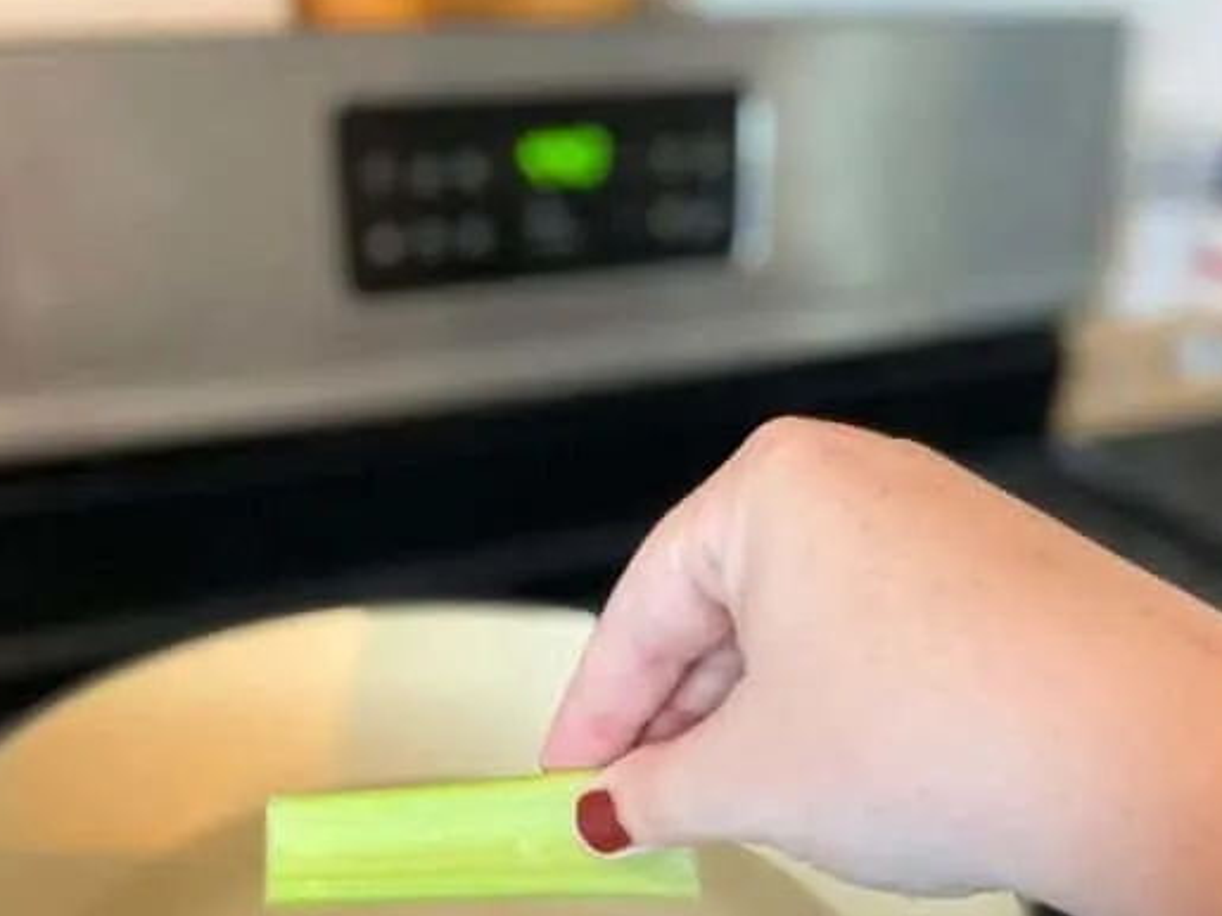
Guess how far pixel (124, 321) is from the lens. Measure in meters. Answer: 1.335 m
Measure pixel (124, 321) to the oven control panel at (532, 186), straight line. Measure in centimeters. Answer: 18.4 cm
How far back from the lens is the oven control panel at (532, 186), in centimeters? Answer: 137.9 cm
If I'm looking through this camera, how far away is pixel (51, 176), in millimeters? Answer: 1292 mm
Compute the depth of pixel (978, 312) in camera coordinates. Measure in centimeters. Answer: 153.5 cm
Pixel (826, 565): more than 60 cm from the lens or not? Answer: yes
